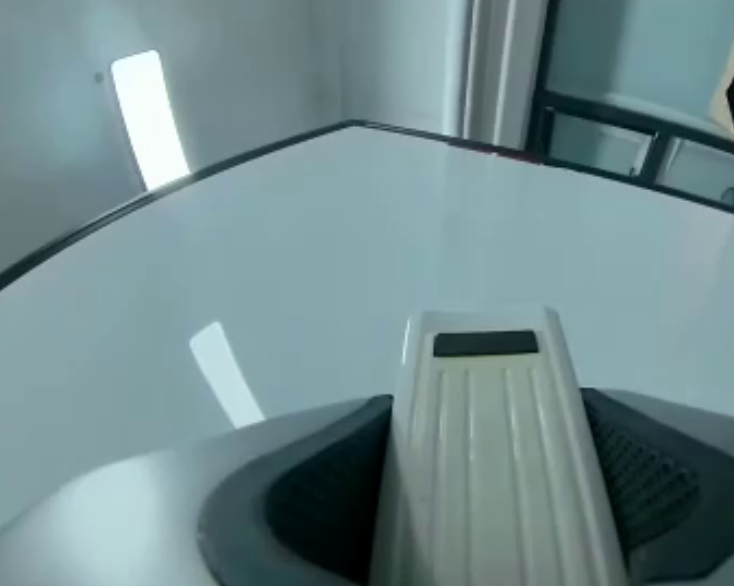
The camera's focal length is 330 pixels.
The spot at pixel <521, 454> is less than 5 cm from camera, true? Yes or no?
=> no
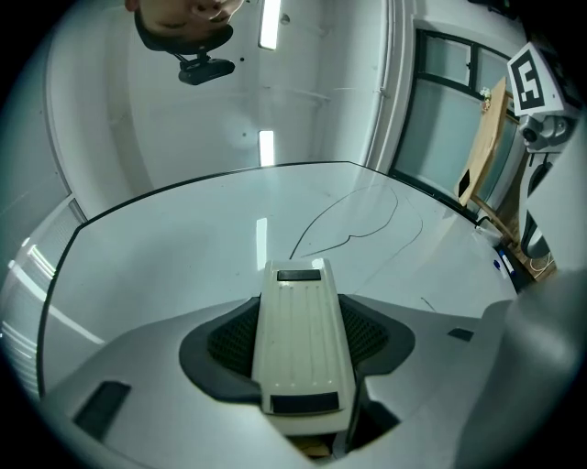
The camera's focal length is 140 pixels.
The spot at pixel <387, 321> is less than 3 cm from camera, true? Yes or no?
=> no
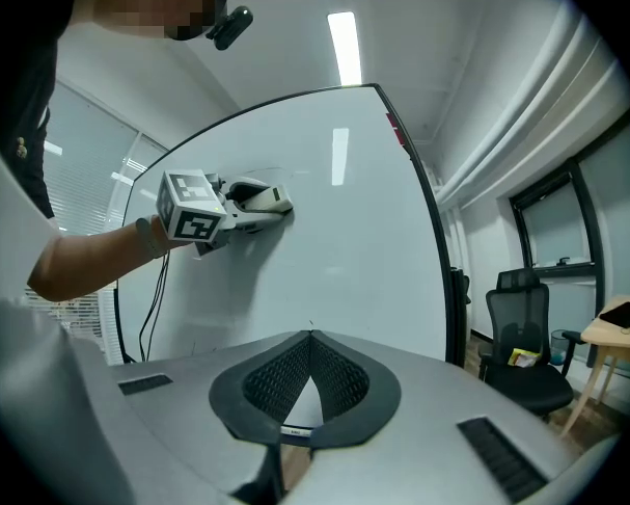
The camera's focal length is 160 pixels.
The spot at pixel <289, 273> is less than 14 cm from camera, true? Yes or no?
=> no
